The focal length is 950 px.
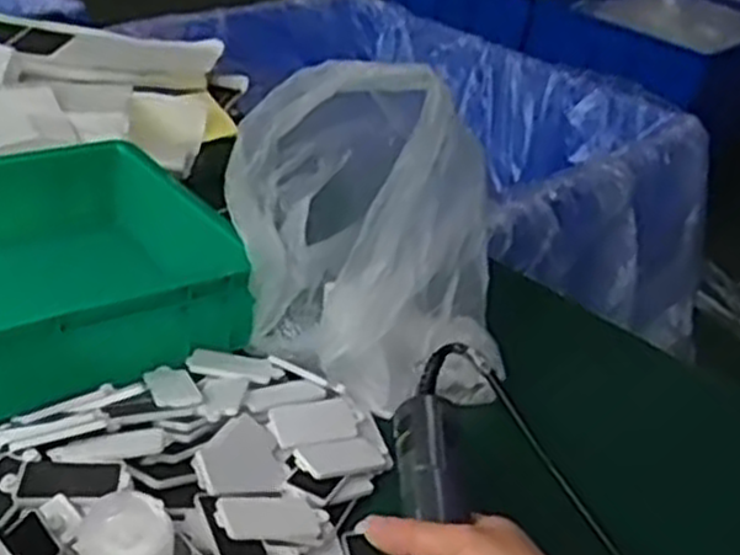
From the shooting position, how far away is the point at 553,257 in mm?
1063

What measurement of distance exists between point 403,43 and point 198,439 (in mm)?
1065

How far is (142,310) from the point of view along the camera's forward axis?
65.3 centimetres

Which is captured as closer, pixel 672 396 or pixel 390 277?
pixel 390 277

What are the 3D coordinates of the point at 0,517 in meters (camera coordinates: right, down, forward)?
(-0.208, 0.135, 0.517)

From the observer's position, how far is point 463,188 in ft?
2.297

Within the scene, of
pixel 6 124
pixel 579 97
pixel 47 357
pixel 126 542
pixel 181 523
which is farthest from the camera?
pixel 579 97

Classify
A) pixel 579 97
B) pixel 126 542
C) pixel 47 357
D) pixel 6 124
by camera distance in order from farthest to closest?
pixel 579 97 > pixel 6 124 > pixel 47 357 > pixel 126 542

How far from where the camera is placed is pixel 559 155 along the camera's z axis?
1.399m

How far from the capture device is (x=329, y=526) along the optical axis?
0.569 m

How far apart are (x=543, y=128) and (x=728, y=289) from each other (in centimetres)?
107.3

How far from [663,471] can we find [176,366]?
478mm

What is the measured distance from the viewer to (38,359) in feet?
2.026

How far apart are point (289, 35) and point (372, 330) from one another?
0.923 metres

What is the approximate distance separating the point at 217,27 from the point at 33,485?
103.0 cm

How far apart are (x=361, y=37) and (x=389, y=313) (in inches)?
39.87

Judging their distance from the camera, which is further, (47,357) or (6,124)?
(6,124)

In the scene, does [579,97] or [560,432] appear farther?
[579,97]

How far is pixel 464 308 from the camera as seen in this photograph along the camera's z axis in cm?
75.2

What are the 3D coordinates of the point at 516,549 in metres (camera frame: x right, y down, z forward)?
(0.077, 0.143, 0.492)

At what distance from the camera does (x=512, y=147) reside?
1.440 metres

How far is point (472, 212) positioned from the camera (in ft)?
2.366

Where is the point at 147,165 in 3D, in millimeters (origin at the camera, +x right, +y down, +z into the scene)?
(-190, -95, 810)
